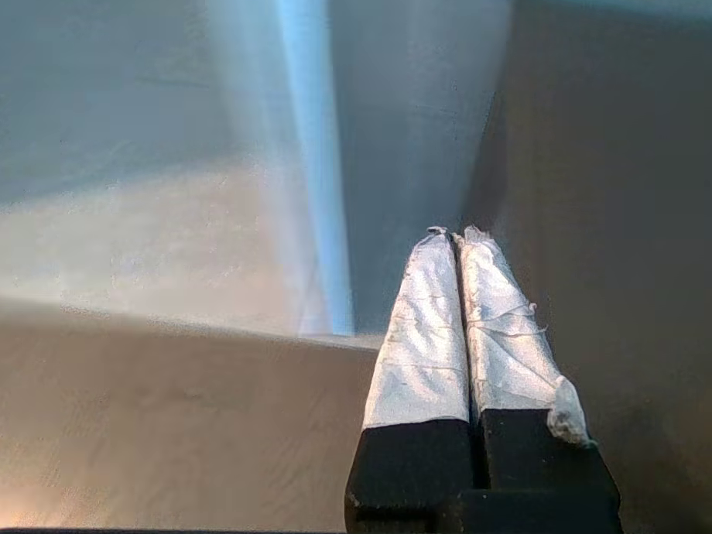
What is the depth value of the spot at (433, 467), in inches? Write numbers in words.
three inches

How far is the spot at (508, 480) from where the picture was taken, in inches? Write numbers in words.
three inches

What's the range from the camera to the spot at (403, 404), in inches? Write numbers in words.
three inches

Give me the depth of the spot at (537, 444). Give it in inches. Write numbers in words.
three inches

